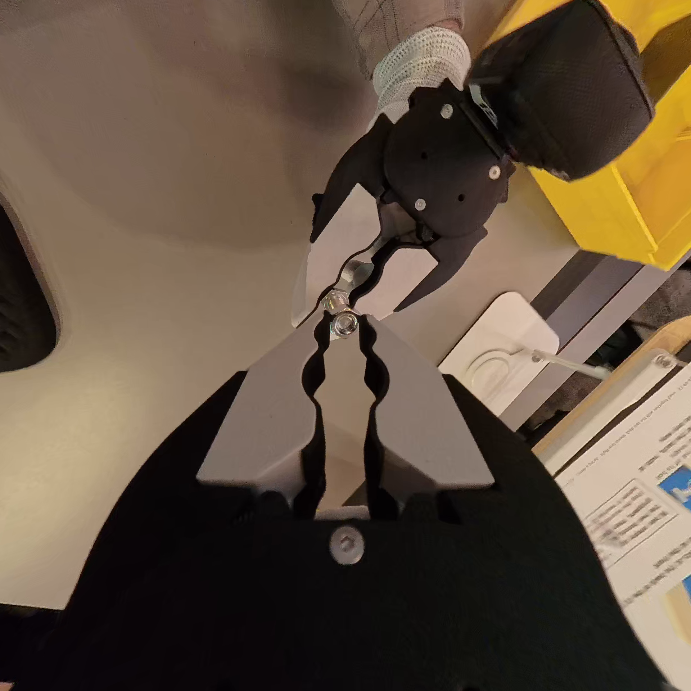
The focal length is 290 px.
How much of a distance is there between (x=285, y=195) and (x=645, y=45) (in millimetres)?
426

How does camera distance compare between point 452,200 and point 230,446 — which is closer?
point 230,446

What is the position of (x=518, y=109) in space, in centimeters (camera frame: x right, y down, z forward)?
(5.1, -7.0, 8.6)

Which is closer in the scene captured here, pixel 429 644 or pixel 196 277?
pixel 429 644

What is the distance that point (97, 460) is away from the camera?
0.350 m

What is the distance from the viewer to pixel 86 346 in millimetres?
301

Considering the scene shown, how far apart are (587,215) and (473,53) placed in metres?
0.211

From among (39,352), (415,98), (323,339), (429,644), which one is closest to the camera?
(429,644)

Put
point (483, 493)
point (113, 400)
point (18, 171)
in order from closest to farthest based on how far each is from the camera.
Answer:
point (483, 493) < point (18, 171) < point (113, 400)

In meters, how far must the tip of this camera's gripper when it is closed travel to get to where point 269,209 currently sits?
0.203

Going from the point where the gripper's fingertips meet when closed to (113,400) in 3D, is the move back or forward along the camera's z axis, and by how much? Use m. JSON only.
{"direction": "forward", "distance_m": 0.176}

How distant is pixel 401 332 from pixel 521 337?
0.642 ft

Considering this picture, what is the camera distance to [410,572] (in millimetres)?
46

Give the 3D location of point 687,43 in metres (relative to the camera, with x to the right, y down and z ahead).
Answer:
(0.327, -0.289, 0.277)

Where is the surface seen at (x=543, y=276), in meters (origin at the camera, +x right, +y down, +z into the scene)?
(0.278, -0.097, 0.407)

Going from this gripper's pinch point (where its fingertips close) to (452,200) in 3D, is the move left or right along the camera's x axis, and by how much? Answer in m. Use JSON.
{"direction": "right", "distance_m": 0.058}

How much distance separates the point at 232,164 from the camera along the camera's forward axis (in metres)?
0.272

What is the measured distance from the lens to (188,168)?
265mm

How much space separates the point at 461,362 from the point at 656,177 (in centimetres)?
33.6

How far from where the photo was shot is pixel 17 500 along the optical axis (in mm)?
345

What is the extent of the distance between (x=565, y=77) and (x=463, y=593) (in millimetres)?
122

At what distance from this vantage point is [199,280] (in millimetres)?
304

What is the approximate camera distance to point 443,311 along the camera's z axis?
1.278 ft

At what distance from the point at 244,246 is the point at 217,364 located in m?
0.140

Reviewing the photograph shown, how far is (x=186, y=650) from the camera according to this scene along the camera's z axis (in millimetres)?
39

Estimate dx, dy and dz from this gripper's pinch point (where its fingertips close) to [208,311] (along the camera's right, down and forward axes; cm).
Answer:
(-15.0, -2.2, 16.5)
